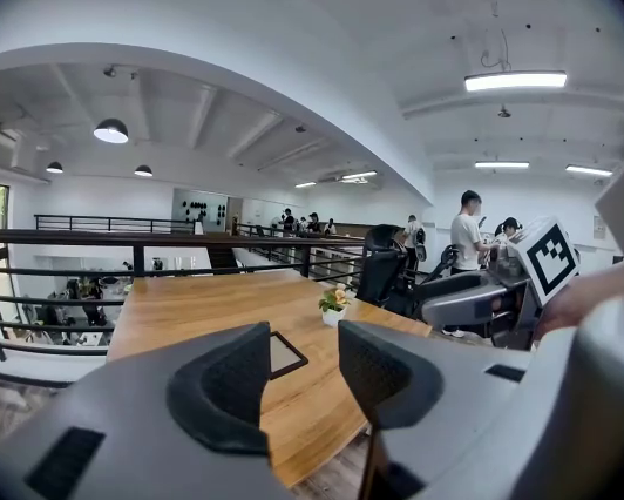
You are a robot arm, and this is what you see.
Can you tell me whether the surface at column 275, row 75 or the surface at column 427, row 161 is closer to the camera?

The surface at column 275, row 75 is in front.

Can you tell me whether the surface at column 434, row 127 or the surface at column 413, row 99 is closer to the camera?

The surface at column 413, row 99 is in front.

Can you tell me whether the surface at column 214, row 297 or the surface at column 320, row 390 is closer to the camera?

The surface at column 320, row 390 is in front.

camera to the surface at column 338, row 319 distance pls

Close to 61.2cm.

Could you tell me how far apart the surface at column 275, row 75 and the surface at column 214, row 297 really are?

160.5cm

